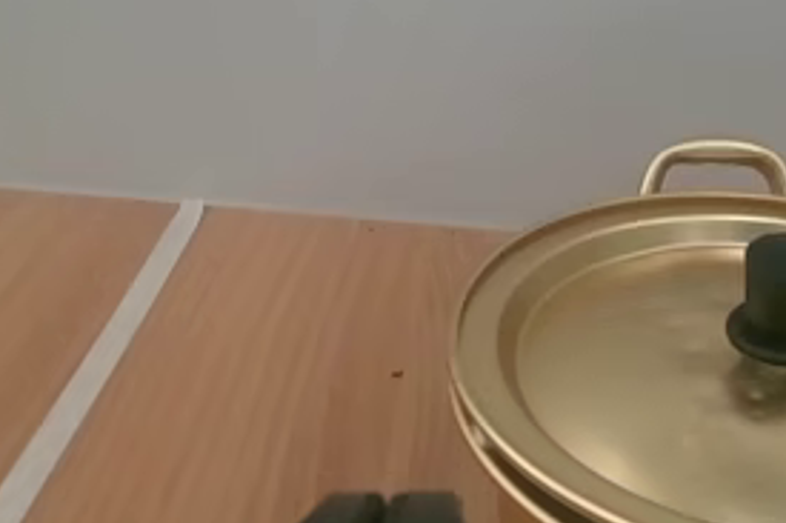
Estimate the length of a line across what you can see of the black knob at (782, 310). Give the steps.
Physical span: about 3.5 cm
Edges: (780, 364), (785, 232)
Span in pixels = sqrt((785 - 780)^2 + (364 - 232)^2) = 132 px
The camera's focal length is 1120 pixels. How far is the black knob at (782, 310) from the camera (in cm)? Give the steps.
Depth = focal length * physical span / span in pixels = 1120 * 3.5 / 132 = 29.7 cm
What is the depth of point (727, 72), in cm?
45.8
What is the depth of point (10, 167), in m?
0.496
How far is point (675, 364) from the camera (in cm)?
28.7
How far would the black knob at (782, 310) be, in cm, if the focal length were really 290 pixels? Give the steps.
Depth = focal length * physical span / span in pixels = 290 * 3.5 / 132 = 7.7 cm
